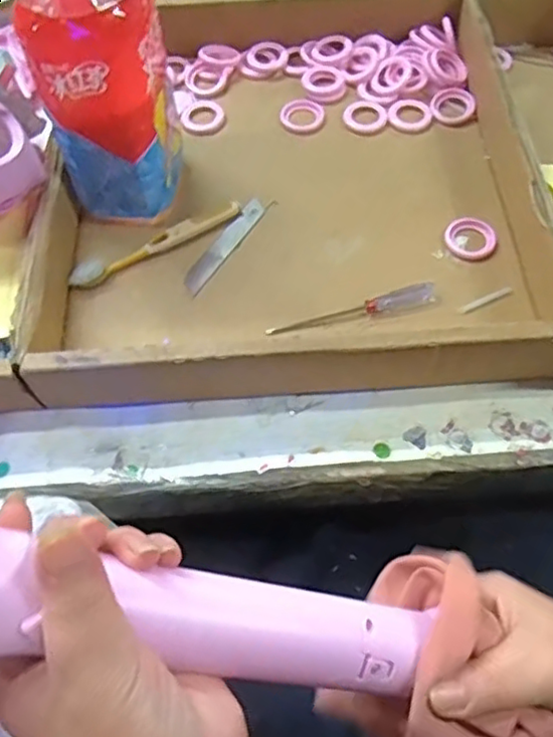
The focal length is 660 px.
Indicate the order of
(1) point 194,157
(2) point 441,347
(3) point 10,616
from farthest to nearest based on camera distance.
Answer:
(1) point 194,157, (2) point 441,347, (3) point 10,616

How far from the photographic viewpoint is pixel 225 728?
9.51 inches

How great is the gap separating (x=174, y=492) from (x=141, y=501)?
2.2 cm

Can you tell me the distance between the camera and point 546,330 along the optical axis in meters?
0.392

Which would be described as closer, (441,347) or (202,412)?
(441,347)

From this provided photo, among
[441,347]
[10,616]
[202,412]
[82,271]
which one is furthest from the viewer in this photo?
[82,271]

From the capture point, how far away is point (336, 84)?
22.78 inches

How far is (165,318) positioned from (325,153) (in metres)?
0.198

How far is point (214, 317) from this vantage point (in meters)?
0.472

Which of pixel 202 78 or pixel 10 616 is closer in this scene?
pixel 10 616

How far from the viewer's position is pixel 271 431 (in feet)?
1.392

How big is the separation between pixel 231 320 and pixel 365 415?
11.9cm

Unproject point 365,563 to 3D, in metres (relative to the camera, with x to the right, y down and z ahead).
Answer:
(0.070, 0.154, 0.520)

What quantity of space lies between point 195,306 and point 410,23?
0.347 metres

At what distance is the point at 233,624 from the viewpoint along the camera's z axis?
10.03 inches

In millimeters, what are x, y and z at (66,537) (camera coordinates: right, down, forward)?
(-66, 53, 209)

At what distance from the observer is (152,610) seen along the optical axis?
24.3 cm

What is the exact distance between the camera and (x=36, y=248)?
441mm

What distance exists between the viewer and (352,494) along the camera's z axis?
424 mm

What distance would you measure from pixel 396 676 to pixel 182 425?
211 millimetres

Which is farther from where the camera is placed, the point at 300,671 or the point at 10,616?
the point at 300,671

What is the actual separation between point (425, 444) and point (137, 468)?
184 mm

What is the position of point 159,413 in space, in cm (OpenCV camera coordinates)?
(-7.7, 3.0, 43.6)
